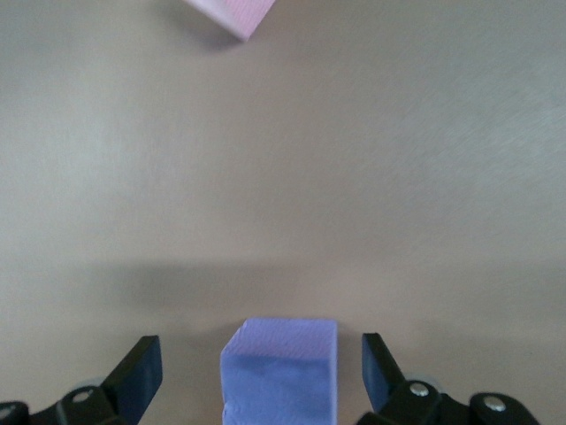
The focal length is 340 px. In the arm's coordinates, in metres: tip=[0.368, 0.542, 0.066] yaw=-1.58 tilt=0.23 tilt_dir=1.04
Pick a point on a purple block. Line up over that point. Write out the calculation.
Purple block: at (281, 370)
Going straight down, the gripper lands at: (287, 303)
Offset right in the picture ≈ 0.007 m
Offset up in the picture ≈ -0.019 m
Picture right, in the arm's axes = (cos(yaw), sin(yaw)) = (cos(-1.58), sin(-1.58)) = (-0.009, -1.000)
Picture up, in the arm's axes = (-sin(yaw), cos(yaw)) = (1.000, -0.009)
Move = offset right · picture right + offset up · picture up = 0.007 · (-0.009, -1.000) + (-0.019) · (1.000, -0.009) = (-0.019, -0.007) m
Goal = tip + move = (0.368, 0.542) + (-0.019, -0.007) = (0.349, 0.535) m
Distance to move = √((-0.019)² + (-0.007)²) = 0.02025 m
Lined up already (within 0.02 m)? 0.02025 ≥ 0.02, so no
